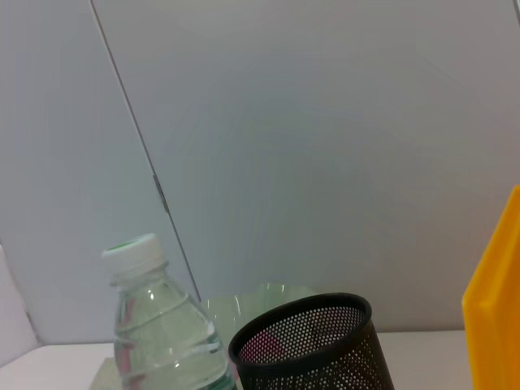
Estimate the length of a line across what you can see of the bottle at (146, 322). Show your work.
Actual span ≈ 4.8 cm
Edges: (114, 331), (202, 308)
Apparent span = √((202 − 114)² + (331 − 308)²) = 91 px
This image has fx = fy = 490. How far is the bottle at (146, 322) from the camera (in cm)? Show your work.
Depth = focal length × actual span ÷ apparent span = 490 × 4.8 ÷ 91 = 25.8 cm
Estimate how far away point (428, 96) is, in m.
0.39
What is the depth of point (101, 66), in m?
0.57
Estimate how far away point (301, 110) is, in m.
0.45
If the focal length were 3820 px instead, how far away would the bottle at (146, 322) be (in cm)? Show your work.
Depth = focal length × actual span ÷ apparent span = 3820 × 4.8 ÷ 91 = 201.5 cm
